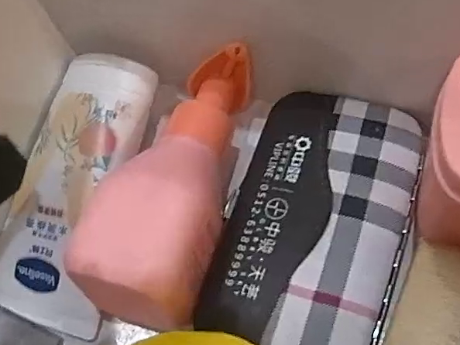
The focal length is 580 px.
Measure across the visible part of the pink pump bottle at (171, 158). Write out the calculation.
Physical size: about 10.2 cm
Opposite edges: (117, 316), (206, 60)
Apparent size = sqrt((206 - 117)^2 + (316 - 60)^2) = 271 px
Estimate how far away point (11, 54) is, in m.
0.207
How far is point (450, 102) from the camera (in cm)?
15.3
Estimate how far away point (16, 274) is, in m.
0.227
